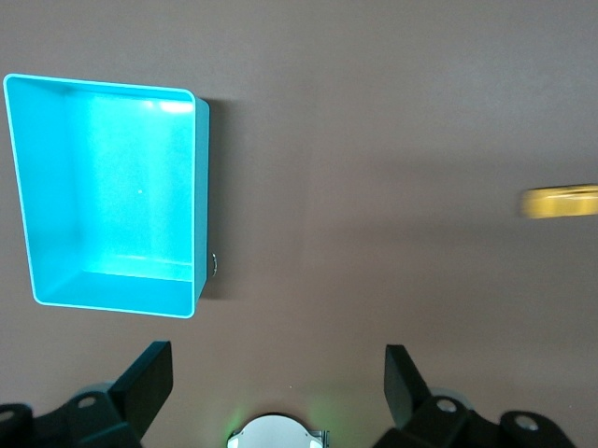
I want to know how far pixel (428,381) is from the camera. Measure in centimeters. 68.0 cm
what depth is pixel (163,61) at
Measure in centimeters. 53.2 cm
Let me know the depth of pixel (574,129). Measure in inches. 21.7 in
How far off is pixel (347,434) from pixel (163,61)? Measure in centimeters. 74.6 cm
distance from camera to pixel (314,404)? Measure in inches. 27.5 in
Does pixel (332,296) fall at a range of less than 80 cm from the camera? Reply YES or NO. YES
